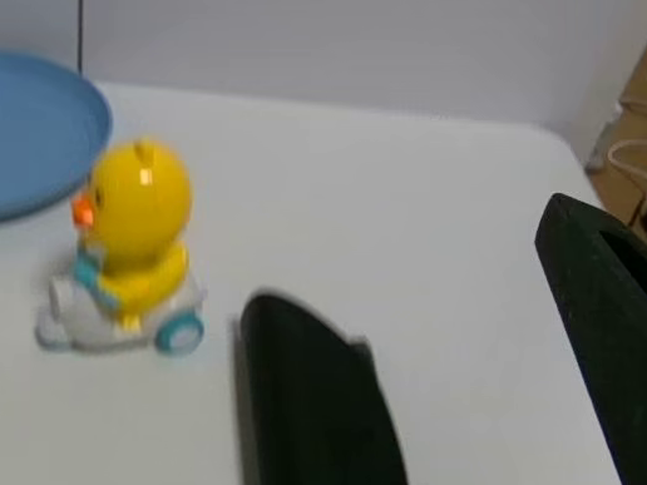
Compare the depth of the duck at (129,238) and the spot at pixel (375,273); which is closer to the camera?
the duck at (129,238)

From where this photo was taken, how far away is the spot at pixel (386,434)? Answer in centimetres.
38.8 centimetres

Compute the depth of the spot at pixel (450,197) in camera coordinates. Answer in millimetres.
610 millimetres

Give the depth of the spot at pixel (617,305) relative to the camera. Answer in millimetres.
103 millimetres

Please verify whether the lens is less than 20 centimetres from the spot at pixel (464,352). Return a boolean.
false

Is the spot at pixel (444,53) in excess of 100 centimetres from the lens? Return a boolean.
false

